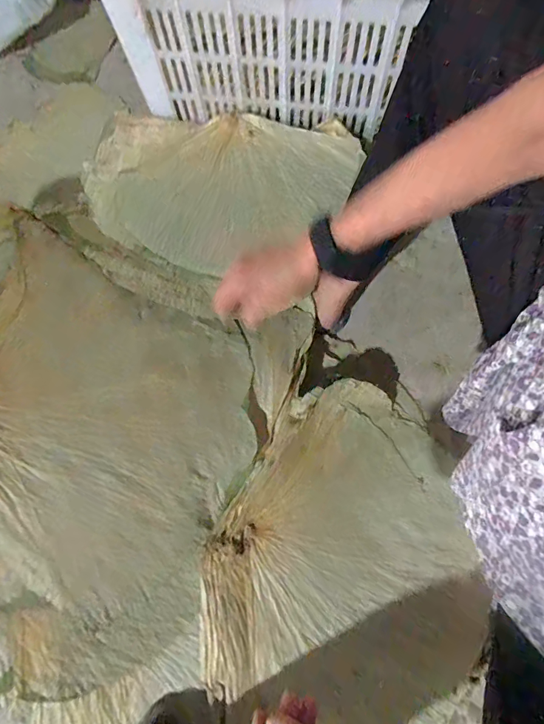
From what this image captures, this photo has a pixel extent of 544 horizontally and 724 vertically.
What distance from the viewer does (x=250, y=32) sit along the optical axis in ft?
1.650

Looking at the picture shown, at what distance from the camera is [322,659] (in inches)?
21.94

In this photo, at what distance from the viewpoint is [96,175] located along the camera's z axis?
2.004 ft

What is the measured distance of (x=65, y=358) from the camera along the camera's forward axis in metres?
0.488

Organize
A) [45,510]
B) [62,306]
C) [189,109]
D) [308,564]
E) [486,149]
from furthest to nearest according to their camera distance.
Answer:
[189,109] → [308,564] → [62,306] → [45,510] → [486,149]

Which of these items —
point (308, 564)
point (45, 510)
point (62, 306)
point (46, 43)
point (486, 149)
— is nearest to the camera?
point (486, 149)

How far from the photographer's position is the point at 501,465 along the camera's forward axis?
324mm

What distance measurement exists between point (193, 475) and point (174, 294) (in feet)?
0.796

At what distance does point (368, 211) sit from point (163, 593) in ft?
1.661

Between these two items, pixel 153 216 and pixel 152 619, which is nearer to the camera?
pixel 152 619

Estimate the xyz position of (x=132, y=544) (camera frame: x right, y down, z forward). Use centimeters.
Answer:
(-16.5, 21.6, 48.2)

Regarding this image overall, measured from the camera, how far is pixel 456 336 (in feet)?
2.219

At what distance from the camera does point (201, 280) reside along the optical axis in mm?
582

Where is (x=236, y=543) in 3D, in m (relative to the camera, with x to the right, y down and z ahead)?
(-0.047, 0.241, 0.541)

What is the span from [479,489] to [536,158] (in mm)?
268

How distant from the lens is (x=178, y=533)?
0.512 meters

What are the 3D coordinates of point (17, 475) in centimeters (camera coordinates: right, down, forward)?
(-27.7, 12.4, 44.5)

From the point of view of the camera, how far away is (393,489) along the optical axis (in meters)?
0.596

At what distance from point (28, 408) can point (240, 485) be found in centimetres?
27.3

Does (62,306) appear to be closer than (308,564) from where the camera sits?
Yes

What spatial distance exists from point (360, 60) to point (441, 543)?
0.651 metres

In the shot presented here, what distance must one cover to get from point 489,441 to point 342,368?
341mm

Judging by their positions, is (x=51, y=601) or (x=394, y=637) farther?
(x=394, y=637)
